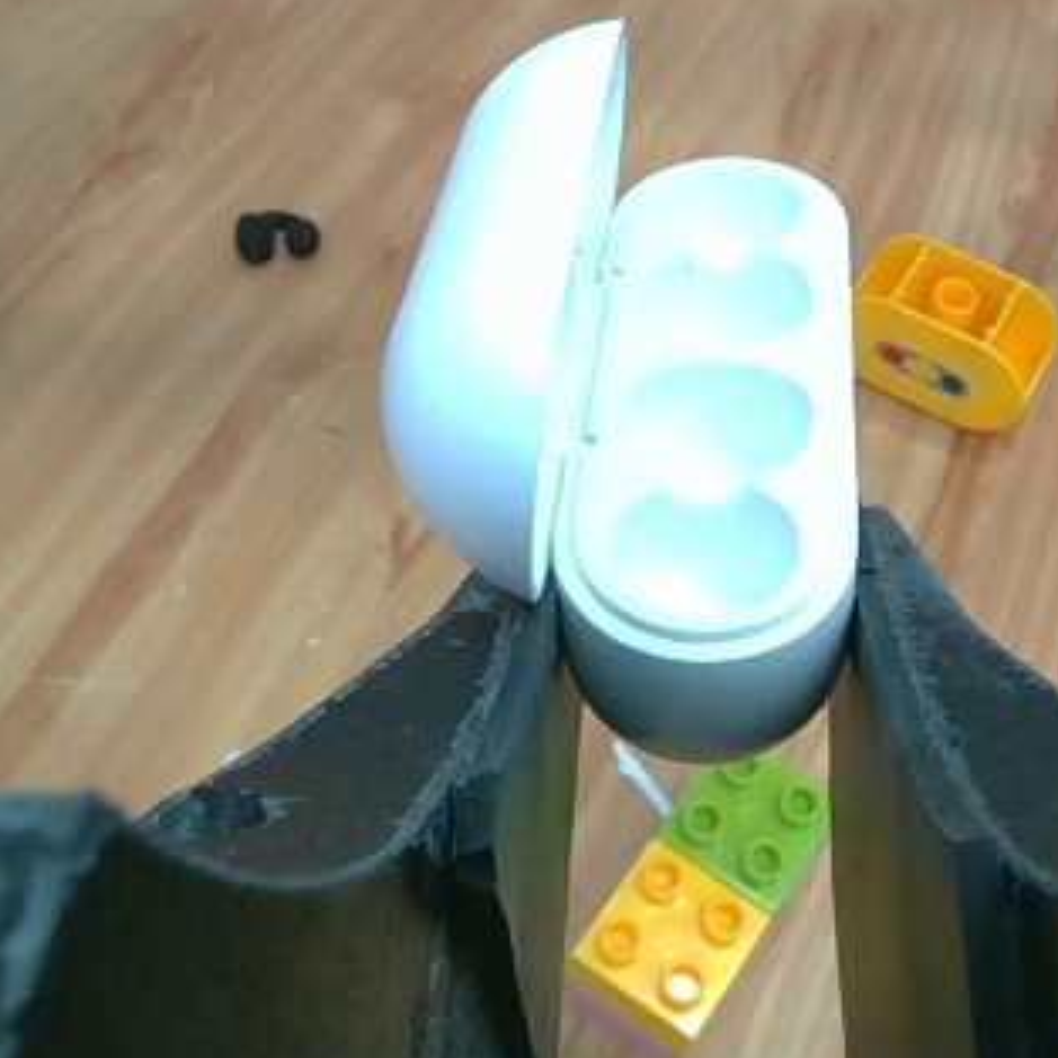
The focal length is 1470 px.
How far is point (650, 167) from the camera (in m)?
0.516
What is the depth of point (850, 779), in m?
0.114
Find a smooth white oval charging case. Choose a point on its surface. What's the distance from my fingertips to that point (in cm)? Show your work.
Where the fingertips would meet: at (711, 527), depth: about 14.9 cm
Smooth white oval charging case: at (613, 373), depth: about 12.1 cm
Ahead = object depth - fingertip depth = 12.1 - 14.9 = -2.8 cm
Right of the fingertips: about -0.8 cm
Down from the fingertips: about -1.6 cm
Distance = sqrt(ahead^2 + right^2 + down^2) = sqrt((-2.8)^2 + (-0.8)^2 + (-1.6)^2) = 3.3 cm
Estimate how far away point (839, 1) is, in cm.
58.7
